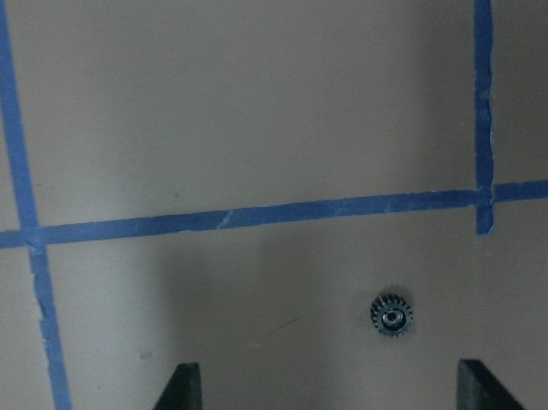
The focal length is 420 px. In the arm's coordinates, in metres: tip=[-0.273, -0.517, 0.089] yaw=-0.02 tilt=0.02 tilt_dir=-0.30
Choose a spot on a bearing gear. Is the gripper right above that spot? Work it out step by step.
Bearing gear: at (393, 317)
Going straight down, the gripper lands at: (314, 306)
Offset right in the image ≈ 0.043 m
Offset up in the image ≈ -0.006 m
Image right, in the arm's axes = (cos(yaw), sin(yaw)) = (cos(-0.02), sin(-0.02)) = (1.000, -0.020)
Image up, in the arm's axes = (-sin(yaw), cos(yaw)) = (0.020, 1.000)
Move = offset right × image right + offset up × image up = 0.043 × (1.000, -0.020) + (-0.006) × (0.020, 1.000) = (0.043, -0.007) m
New position = tip + move = (-0.273, -0.517) + (0.043, -0.007) = (-0.230, -0.524) m
Distance to move = √(0.043² + (-0.007)²) = 0.044 m
Lined up (within 0.02 m)? 0.044 ≥ 0.02, so no
